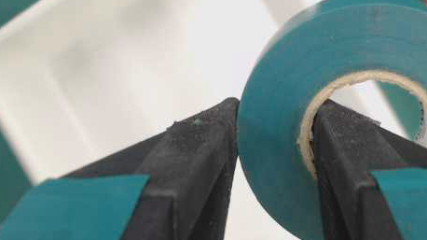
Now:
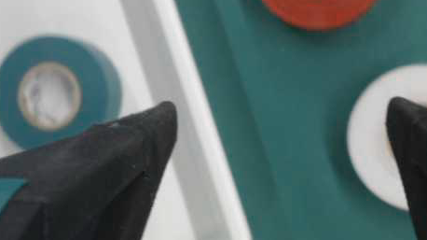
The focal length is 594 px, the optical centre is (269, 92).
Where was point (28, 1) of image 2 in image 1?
[211, 85]
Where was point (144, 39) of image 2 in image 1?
hidden
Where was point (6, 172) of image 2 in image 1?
on the gripper
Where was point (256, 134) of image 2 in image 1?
out of view
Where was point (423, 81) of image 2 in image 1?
out of view
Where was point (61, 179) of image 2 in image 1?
on the gripper
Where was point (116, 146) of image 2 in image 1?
on the gripper
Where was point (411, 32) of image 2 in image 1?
out of view
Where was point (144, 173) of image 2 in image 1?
on the gripper
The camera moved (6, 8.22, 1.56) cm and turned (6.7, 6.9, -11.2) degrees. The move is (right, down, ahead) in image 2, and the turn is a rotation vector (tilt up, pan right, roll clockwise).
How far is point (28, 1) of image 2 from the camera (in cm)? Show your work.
Same point in image 1: (211, 85)
Lens distortion: small
Corrected for the turn = (211, 85) rotated by (-6.7, -6.9, 11.2) degrees = (133, 136)
Disparity in y = 136 - 1 = 135 px
Pixels from centre = 136 - 92 = 44 px
Depth = (focal length · move down - pixels from centre · move ahead) / disparity = (594 · 8.22 - 44 · 1.56) / 135 = (4882.68 - 68.64) / 135 = 4814.04 / 135 = 35.7 cm
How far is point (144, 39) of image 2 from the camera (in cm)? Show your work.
Same point in image 1: hidden, so can't triangulate
Depth by eye ≈ 34.7 cm
